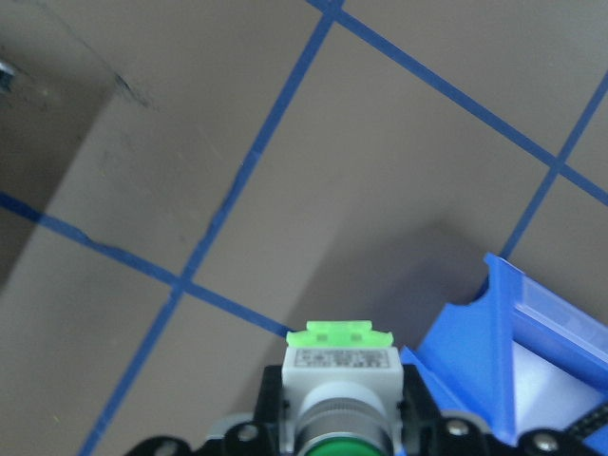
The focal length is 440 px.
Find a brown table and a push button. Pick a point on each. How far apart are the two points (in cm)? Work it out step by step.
Brown table: pixel (142, 190), depth ≈ 32.2 cm
Push button: pixel (340, 379), depth ≈ 14.5 cm
Offset in the image plane ≈ 15.3 cm
Depth offset = 32.2 - 14.5 = 17.7 cm
Distance = sqrt(offset in the image plane^2 + depth offset^2) = sqrt(15.3^2 + 17.7^2) = 23.4 cm
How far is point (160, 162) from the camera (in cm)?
32.1
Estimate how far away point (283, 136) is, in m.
0.33
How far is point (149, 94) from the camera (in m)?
0.31
